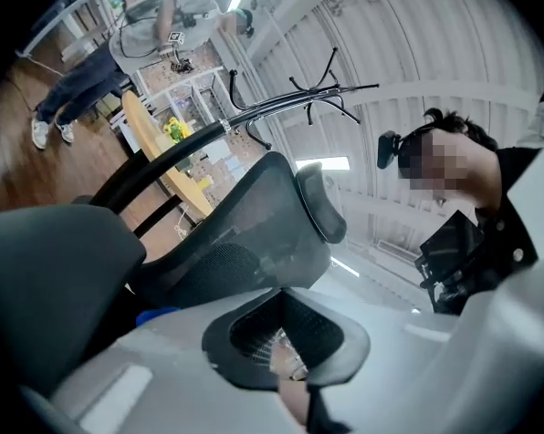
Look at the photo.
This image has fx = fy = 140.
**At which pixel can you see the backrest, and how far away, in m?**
[248, 226], 0.34 metres

